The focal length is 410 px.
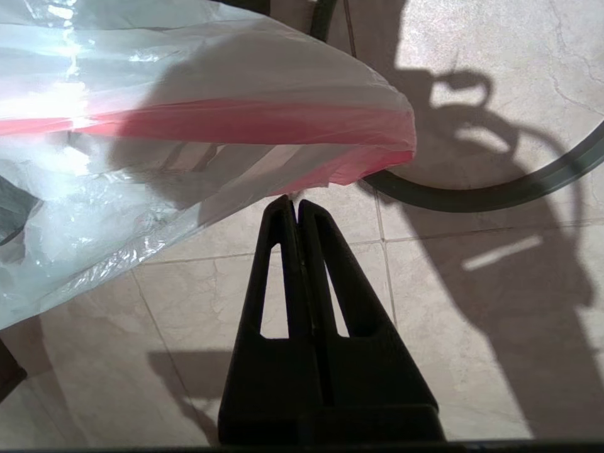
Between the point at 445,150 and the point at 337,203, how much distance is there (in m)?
0.105

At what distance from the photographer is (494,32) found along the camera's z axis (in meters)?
0.311

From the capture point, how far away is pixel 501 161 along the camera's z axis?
35.1 cm

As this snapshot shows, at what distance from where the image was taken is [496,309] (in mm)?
418

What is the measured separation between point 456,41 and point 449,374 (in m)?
0.344

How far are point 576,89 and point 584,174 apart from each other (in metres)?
0.068

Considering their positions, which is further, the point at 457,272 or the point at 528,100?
the point at 457,272

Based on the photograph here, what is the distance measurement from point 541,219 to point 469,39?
165 mm

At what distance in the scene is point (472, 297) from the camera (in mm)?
416

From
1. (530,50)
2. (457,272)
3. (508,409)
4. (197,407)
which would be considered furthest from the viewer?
(197,407)

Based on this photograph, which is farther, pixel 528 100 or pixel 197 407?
pixel 197 407

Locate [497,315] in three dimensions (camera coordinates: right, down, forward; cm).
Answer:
(19.3, 8.8, 42.0)

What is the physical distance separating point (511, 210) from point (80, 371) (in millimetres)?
629

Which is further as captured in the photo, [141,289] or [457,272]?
[141,289]

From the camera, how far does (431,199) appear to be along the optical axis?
373mm

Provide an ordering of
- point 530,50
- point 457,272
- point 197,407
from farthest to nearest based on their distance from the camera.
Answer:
1. point 197,407
2. point 457,272
3. point 530,50

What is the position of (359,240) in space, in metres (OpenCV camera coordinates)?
(0.055, 0.013, 0.409)

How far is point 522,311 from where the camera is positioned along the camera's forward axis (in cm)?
41.3

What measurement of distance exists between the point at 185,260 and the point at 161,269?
0.038m

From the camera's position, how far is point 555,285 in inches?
15.49

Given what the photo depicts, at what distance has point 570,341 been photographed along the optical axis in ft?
1.377

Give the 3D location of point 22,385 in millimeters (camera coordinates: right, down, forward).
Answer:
(-481, 275, 655)

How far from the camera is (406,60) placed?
329mm
